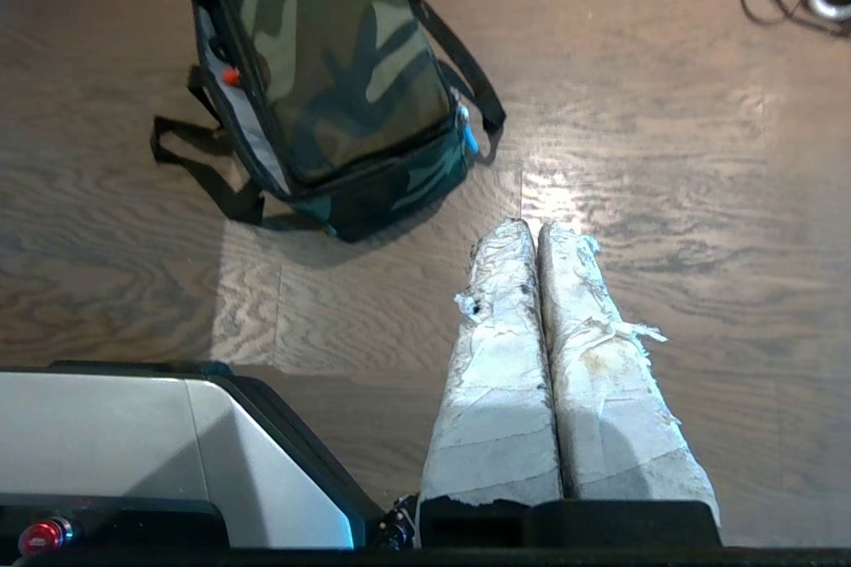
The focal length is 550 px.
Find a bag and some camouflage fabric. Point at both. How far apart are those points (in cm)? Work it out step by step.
Bag: at (321, 83), depth ≈ 54.1 cm
Camouflage fabric: at (355, 91), depth ≈ 54.0 cm
Difference in the image plane ≈ 3.5 cm
Depth difference = 54.1 - 54.0 = 0.1 cm
Total distance = √(difference in the image plane² + depth difference²) = √(3.5² + 0.1²) = 3.5 cm
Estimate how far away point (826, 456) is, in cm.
65.2
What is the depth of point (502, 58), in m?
0.730
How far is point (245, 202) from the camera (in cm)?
69.4
